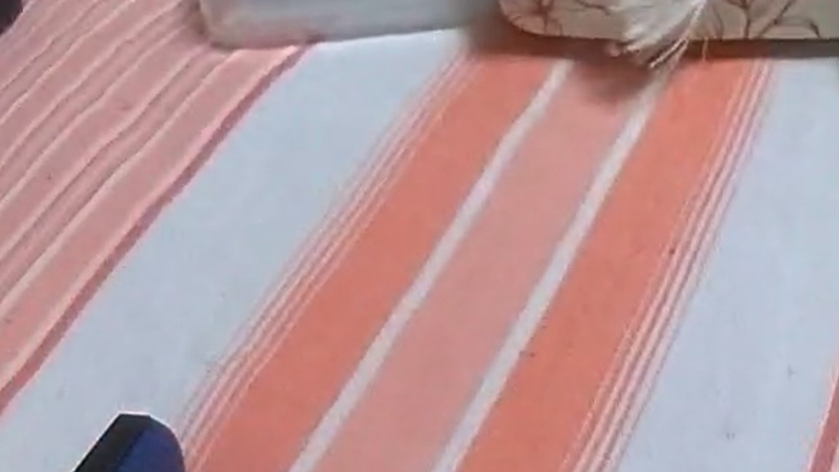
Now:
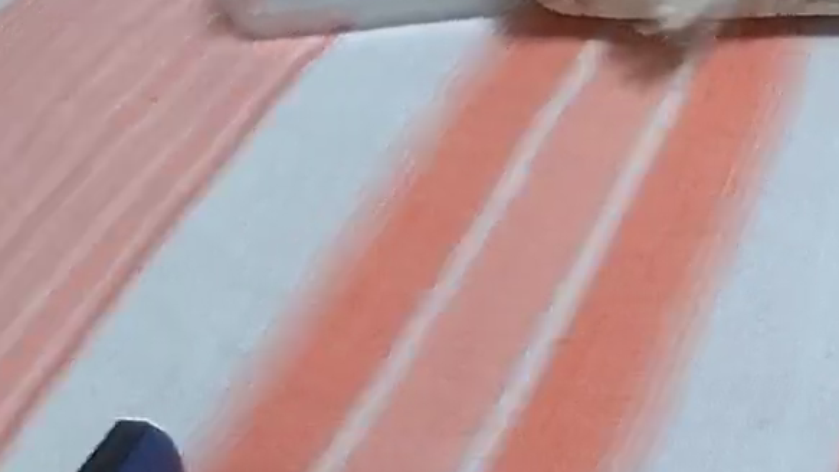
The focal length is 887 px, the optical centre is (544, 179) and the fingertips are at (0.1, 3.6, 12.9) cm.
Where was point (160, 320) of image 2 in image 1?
[134, 323]
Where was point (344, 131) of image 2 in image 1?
[316, 141]
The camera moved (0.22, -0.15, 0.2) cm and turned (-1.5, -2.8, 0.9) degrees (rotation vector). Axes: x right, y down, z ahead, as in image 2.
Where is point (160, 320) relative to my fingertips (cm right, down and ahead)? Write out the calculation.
Match in image 1: (134, 323)
Lens distortion: too large to triangulate
Depth ≈ 12.6 cm
Right of the camera ≈ -5.9 cm
Down from the camera ≈ 2.2 cm
Offset = (right, down, depth) − fingertips = (-5.9, 2.2, 12.6) − (0.1, 3.6, 12.9) = (-6.0, -1.4, -0.3) cm
Would the fingertips close on that exact spot? no
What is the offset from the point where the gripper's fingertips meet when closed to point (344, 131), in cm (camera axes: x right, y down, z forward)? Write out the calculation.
Match in image 1: (316, 141)
Lens distortion: too large to triangulate
Depth ≈ 14.9 cm
Right of the camera = (x − centre x) × depth ÷ focal length = (344 − 544) × 14.9 ÷ 887 = -3.4 cm
Down from the camera = (y − centre y) × depth ÷ focal length = (131 − 179) × 14.9 ÷ 887 = -0.8 cm
Offset = (right, down, depth) − fingertips = (-3.4, -0.8, 14.9) − (0.1, 3.6, 12.9) = (-3.5, -4.4, 2.0) cm
Would the fingertips close on that exact spot? no
